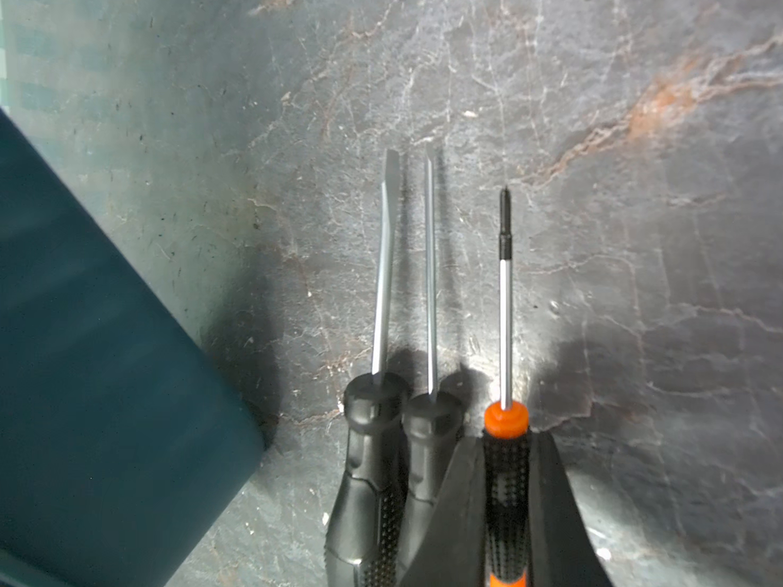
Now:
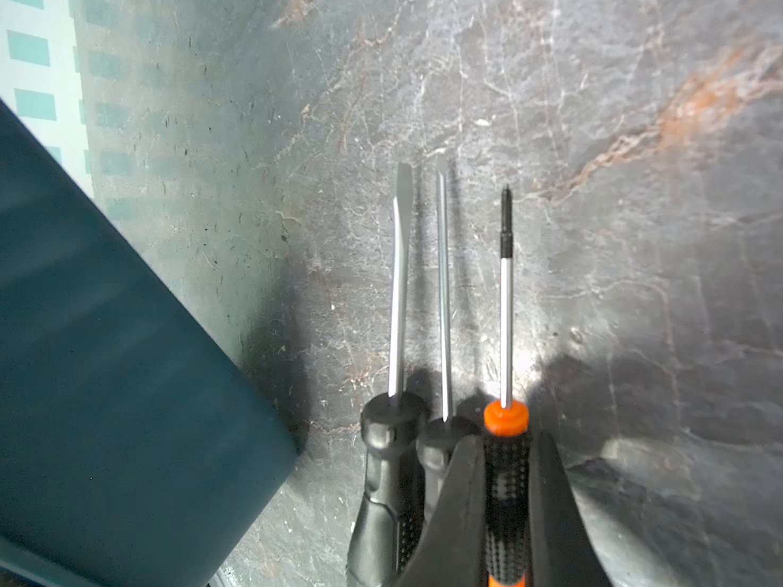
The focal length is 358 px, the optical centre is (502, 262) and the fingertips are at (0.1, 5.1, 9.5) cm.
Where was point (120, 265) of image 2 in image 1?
[88, 242]
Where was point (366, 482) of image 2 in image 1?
[347, 460]
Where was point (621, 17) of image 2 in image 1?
[597, 26]
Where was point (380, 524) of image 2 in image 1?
[361, 500]
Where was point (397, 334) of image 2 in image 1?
[382, 314]
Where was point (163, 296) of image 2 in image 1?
[131, 277]
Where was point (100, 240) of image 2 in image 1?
[65, 215]
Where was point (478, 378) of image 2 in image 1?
[461, 353]
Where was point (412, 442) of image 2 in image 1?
[396, 417]
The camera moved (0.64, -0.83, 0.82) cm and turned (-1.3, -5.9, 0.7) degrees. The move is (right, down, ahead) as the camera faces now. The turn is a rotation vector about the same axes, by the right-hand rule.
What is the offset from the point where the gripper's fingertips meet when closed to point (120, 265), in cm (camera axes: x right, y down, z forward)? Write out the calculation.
In image 1: (88, 242)
Lens distortion: small
Without the rotation = (88, 242) rotated by (1.3, 5.9, -0.7) degrees = (165, 241)
Parallax in x = 165 - 120 = 45 px
Pixels from centre = 165 - 502 = -337 px
Depth = (focal length * move right - pixels from centre * move ahead) / parallax = (358 * 0.64 - (-337) * 0.82) / 45 = (229.12 - (-276.34)) / 45 = 505.46 / 45 = 11.2 cm
Right of the camera = (x - centre x) * depth / focal length = (120 - 502) * 11.2 / 358 = -12.0 cm
Down from the camera = (y - centre y) * depth / focal length = (265 - 262) * 11.2 / 358 = 0.1 cm
From the fingertips = (right, down, depth) - fingertips = (-12.0, 0.1, 11.2) - (0.1, 5.1, 9.5) = (-12.1, -5.0, 1.7) cm
Is that point where the fingertips would close? no
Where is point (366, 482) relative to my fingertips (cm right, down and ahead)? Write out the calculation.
In image 1: (347, 460)
Lens distortion: small
Without the rotation = (347, 460) rotated by (1.3, 5.9, -0.7) degrees = (393, 444)
Parallax in y = 444 - 482 = -38 px
Pixels from centre = 444 - 262 = 182 px
Depth = (focal length * move down - pixels from centre * move ahead) / parallax = (358 * (-0.83) - 182 * 0.82) / (-38) = (-297.14 - 149.24) / (-38) = -446.38 / (-38) = 11.7 cm
Right of the camera ≈ -4.4 cm
Down from the camera ≈ 6.7 cm
From the fingertips = (right, down, depth) - fingertips = (-4.4, 6.7, 11.7) - (0.1, 5.1, 9.5) = (-4.5, 1.6, 2.2) cm
Is that point where the fingertips would close? no
